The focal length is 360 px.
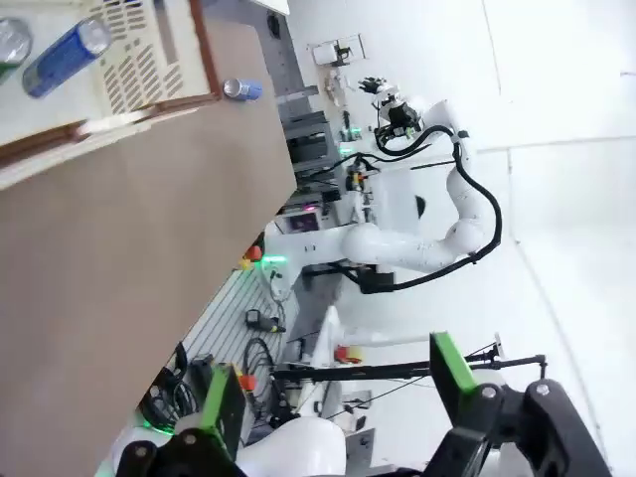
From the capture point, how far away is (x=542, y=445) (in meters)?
0.079

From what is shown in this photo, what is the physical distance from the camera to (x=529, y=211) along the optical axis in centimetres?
332.5

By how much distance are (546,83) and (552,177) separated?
966mm

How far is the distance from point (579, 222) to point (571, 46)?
1.880 metres

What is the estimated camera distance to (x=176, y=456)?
0.275ft

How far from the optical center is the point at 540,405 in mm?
83

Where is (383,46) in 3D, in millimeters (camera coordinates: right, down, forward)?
(657, -1850, 2945)

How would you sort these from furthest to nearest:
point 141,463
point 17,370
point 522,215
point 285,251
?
point 522,215 → point 285,251 → point 17,370 → point 141,463

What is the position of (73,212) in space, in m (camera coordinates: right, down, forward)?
(-0.263, -0.037, 0.335)

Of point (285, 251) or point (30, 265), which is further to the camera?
point (285, 251)

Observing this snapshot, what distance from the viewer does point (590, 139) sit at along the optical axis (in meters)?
2.727

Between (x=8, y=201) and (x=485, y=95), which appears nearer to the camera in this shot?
(x=8, y=201)

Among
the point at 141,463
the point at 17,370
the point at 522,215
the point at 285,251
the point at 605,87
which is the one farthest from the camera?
the point at 522,215

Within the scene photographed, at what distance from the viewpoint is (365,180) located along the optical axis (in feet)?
7.581

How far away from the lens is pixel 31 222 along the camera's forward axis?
0.280 m

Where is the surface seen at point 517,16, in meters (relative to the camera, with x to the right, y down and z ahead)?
(1.856, -2.078, 2.405)

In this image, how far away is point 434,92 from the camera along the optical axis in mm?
3058

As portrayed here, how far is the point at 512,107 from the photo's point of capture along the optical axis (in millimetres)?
2874

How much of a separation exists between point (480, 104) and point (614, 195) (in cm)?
186.4

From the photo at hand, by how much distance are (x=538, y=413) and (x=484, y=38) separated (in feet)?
11.533

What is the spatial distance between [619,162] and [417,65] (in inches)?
93.92

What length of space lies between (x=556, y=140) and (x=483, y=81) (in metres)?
0.945

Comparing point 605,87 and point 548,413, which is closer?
point 548,413
